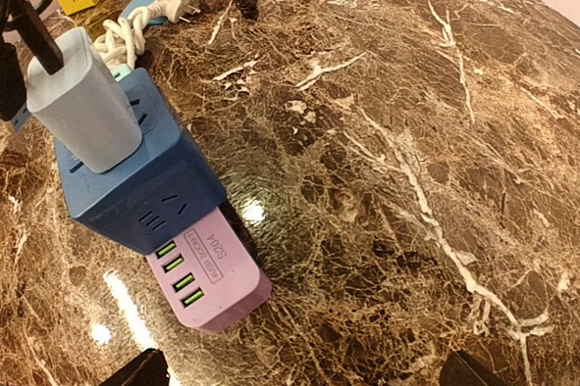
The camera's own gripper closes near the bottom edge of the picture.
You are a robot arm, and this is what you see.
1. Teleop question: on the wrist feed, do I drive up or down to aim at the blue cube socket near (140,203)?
Up.
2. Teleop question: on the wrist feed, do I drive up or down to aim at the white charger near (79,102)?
Up.
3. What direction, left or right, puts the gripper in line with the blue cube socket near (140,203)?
Left.
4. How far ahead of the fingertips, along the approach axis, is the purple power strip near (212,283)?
6.4 centimetres.
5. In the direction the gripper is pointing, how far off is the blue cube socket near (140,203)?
5.6 centimetres.
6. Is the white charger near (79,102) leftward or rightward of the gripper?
Left.
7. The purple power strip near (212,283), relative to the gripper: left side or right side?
Left.
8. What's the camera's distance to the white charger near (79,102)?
8.8 centimetres.
